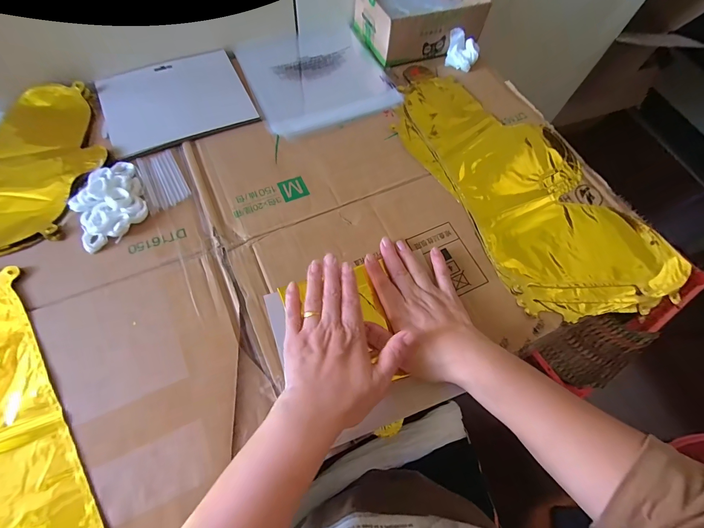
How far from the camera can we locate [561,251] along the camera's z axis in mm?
405

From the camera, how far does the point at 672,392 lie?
4.017 ft

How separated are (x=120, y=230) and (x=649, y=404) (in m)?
1.700

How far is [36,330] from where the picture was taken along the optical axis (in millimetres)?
329

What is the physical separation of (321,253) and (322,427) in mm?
197

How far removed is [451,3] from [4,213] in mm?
725

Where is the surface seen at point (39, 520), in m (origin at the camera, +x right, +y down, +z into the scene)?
(-0.259, 0.212, 0.266)

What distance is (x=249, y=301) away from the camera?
356 mm

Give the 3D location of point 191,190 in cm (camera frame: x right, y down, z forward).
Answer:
(-20.5, -9.4, 41.2)

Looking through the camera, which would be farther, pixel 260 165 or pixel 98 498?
pixel 260 165

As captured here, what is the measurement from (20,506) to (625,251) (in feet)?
2.231

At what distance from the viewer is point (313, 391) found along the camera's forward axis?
0.258 metres

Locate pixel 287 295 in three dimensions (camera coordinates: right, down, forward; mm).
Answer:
(-65, 32, 324)

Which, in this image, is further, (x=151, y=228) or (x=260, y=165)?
(x=260, y=165)

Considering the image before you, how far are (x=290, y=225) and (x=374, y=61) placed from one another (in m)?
0.340

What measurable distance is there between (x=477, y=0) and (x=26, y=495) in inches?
33.16

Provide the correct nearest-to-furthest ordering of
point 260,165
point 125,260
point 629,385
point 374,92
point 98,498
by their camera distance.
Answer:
point 98,498 < point 125,260 < point 260,165 < point 374,92 < point 629,385

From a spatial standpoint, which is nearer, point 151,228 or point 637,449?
point 637,449

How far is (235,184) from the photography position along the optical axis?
1.378ft

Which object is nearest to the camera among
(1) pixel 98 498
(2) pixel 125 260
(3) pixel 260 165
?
(1) pixel 98 498

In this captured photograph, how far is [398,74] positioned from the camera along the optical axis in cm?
52.8

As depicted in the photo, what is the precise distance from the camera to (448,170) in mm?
450

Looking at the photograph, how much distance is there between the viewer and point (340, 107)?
1.602 ft
